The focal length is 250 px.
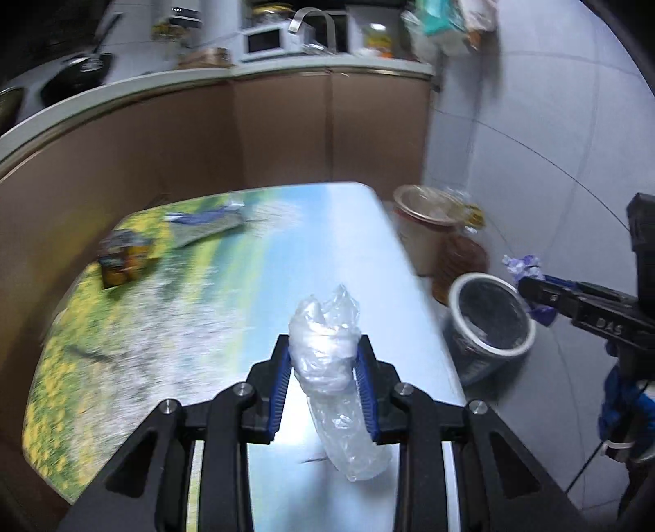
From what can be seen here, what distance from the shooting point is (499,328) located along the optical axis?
0.58 metres

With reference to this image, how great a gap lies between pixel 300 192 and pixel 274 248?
0.18 meters

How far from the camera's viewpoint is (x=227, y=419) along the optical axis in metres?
0.06

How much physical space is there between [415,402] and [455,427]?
1.7 centimetres

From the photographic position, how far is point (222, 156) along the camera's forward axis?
3.125ft

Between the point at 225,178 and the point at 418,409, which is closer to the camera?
the point at 418,409

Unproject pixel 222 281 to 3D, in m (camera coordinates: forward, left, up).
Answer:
(0.302, 0.130, -0.008)

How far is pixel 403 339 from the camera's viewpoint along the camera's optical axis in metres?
0.24

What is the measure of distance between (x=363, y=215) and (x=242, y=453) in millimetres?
389

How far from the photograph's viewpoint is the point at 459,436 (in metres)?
0.06

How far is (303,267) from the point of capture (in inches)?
12.46

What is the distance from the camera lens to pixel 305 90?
0.87m

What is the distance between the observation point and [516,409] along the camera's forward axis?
0.45m

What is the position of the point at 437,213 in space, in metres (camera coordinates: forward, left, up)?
(0.855, -0.422, 0.234)

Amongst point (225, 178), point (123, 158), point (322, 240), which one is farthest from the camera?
point (225, 178)

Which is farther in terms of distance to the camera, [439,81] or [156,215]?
[439,81]

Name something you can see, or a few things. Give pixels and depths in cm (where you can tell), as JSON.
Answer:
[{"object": "table", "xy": [197, 311], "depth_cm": 26.7}, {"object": "crumpled clear plastic bag", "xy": [332, 368]}, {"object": "blue-white packet", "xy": [205, 223], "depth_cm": 35.2}]

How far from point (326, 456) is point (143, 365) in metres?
0.21
